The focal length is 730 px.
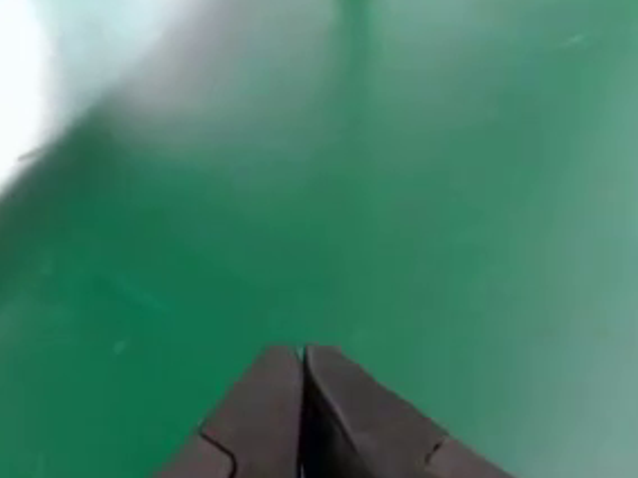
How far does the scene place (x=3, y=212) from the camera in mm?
269

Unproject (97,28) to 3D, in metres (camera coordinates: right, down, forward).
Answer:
(-0.106, -0.101, 0.341)

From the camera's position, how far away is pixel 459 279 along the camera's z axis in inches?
8.82

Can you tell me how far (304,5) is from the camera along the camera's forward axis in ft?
1.073

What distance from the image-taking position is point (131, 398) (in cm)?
21.1

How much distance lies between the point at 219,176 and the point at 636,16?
0.169 meters

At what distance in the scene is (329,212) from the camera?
0.247 meters

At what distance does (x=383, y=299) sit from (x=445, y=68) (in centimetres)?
10.9

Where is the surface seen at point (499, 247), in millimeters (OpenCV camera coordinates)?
(54, 3, 230)

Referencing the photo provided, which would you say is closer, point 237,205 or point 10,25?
point 237,205

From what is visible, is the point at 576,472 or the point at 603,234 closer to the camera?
the point at 576,472

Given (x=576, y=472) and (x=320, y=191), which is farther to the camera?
(x=320, y=191)

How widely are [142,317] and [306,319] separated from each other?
5.3cm

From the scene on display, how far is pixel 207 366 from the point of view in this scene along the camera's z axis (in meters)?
0.215

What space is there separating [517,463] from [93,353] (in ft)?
0.418

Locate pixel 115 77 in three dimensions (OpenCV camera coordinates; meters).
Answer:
(-0.090, -0.071, 0.313)

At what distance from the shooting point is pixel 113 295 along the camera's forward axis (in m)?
0.237

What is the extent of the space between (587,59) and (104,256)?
189 mm

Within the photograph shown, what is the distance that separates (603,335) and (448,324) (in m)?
0.041

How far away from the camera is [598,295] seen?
215mm

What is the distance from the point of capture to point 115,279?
9.50 inches

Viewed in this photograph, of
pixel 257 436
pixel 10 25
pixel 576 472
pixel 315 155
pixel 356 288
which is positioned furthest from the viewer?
pixel 10 25

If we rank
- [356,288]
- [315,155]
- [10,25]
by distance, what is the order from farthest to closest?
1. [10,25]
2. [315,155]
3. [356,288]
